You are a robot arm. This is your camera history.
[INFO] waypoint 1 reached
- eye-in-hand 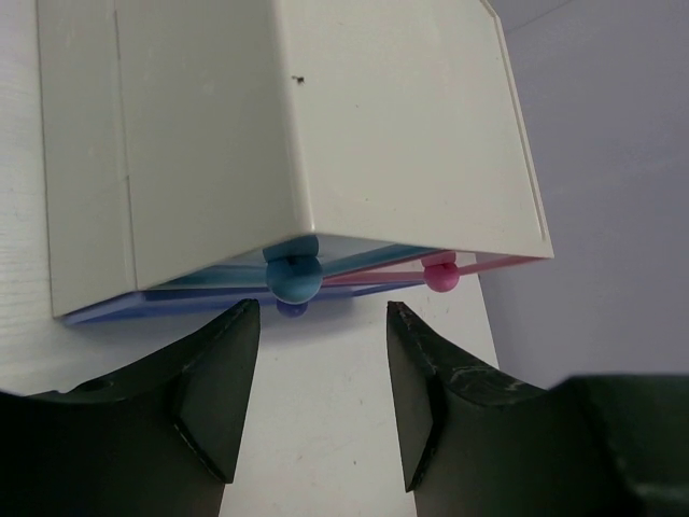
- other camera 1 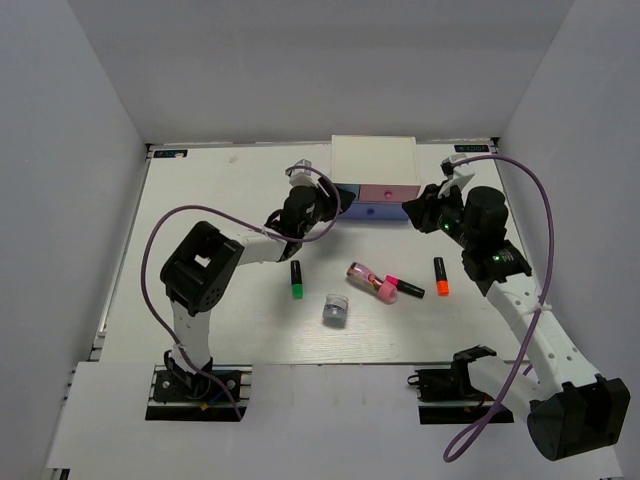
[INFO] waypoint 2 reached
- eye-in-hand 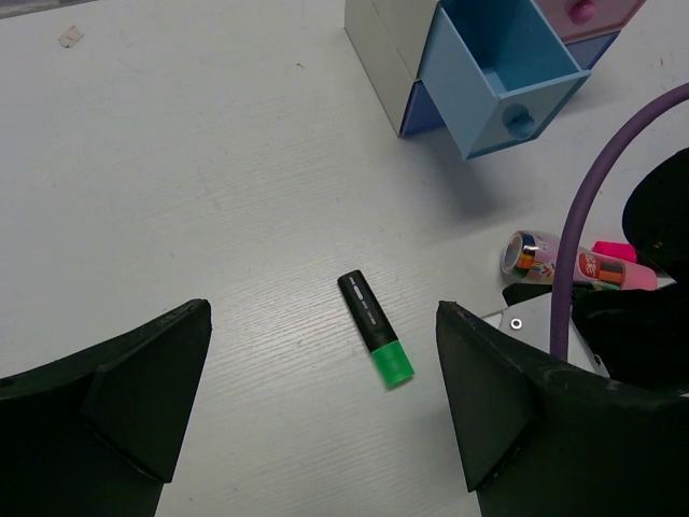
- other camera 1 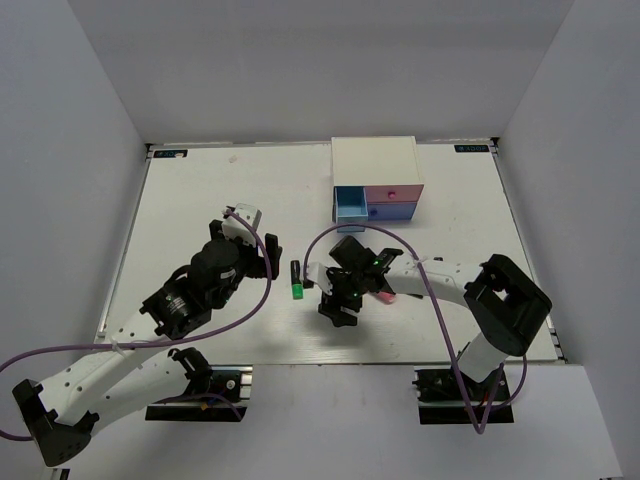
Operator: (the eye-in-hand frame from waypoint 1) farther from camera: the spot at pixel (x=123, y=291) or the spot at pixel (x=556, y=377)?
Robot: the spot at pixel (x=556, y=377)
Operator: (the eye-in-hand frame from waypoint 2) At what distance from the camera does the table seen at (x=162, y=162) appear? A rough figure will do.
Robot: about 43cm
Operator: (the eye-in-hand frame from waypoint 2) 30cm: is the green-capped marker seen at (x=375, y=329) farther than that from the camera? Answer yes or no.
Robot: yes
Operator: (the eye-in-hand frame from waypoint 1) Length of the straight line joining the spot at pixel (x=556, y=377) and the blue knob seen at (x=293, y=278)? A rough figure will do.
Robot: about 58cm
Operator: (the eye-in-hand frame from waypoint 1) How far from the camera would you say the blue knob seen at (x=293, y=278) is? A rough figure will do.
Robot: about 14cm
